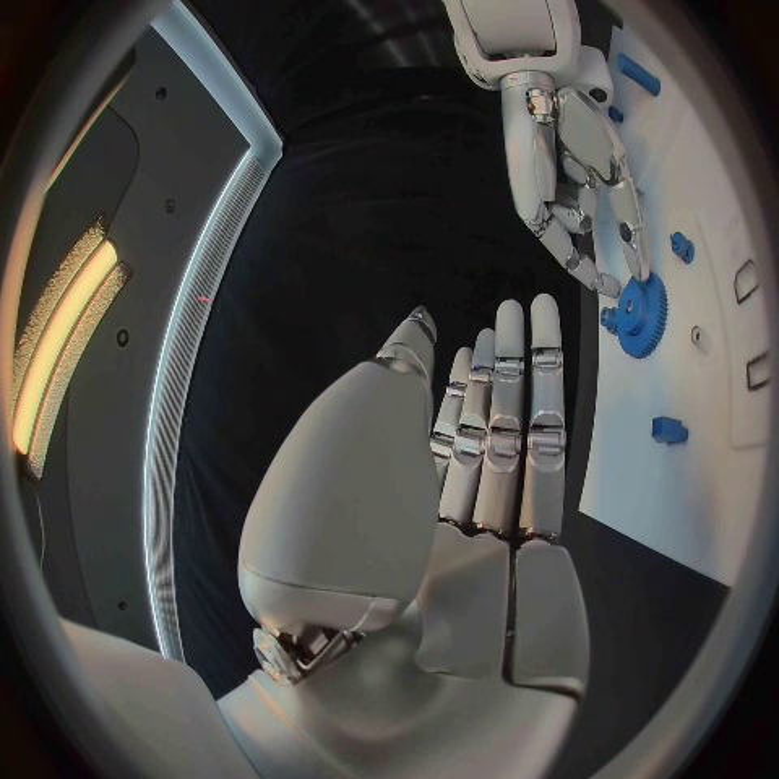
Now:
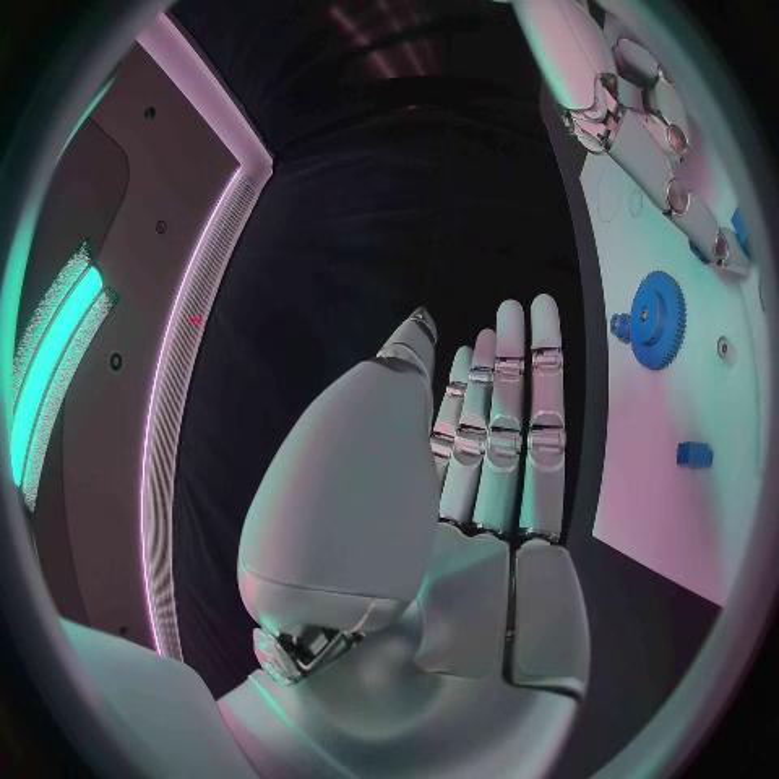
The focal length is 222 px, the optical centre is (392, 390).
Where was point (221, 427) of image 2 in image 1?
[226, 404]
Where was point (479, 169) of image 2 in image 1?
[488, 164]
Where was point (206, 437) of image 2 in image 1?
[211, 413]
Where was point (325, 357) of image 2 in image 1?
[331, 339]
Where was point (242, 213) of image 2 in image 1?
[251, 194]
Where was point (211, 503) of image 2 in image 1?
[214, 479]
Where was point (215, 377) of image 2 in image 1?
[220, 355]
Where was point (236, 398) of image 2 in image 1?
[241, 376]
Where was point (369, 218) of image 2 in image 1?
[378, 205]
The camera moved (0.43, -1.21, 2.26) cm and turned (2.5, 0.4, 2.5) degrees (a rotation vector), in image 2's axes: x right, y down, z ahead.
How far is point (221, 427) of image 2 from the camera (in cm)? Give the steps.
In image 1: (226, 404)
Lens distortion: too large to triangulate
Depth ≈ 79.6 cm
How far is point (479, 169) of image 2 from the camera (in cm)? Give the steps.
In image 1: (488, 164)
Lens distortion: too large to triangulate
Depth ≈ 69.3 cm
